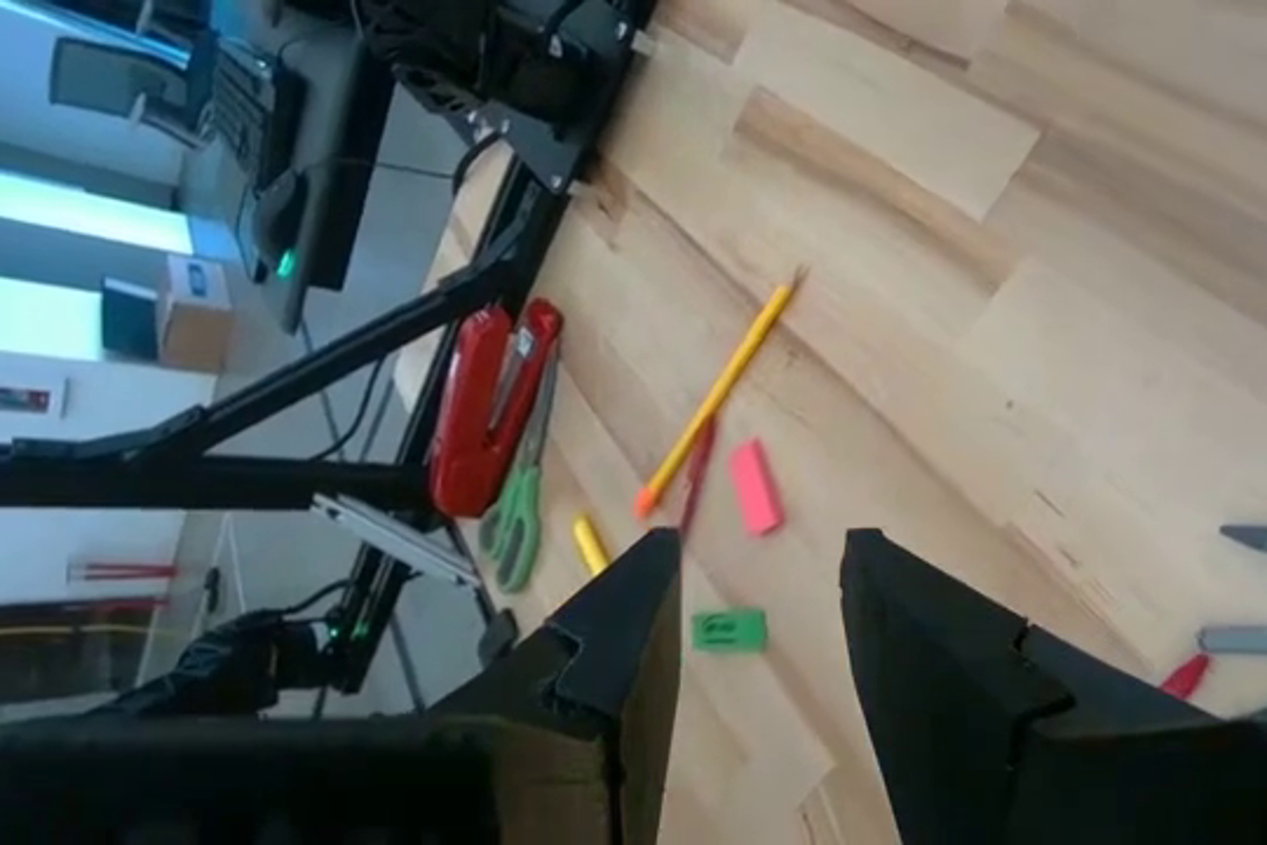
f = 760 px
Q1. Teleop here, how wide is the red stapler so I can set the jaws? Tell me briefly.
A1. About 61 millimetres, judging by the image.

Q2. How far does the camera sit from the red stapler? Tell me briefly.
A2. Its depth is about 552 millimetres.

